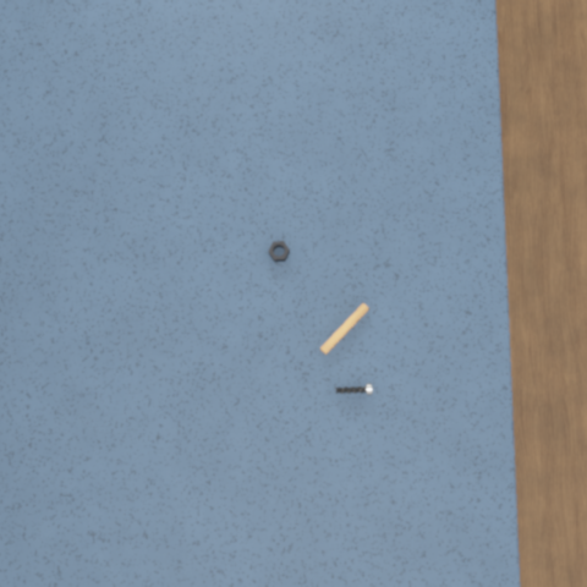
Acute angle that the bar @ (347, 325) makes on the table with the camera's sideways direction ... 46°
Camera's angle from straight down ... 14°
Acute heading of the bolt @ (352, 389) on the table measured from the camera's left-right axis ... 1°
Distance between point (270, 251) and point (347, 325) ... 11.1 centimetres
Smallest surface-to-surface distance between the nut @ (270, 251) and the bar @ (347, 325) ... 9.0 centimetres
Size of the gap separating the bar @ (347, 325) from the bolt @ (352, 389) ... 3.4 centimetres
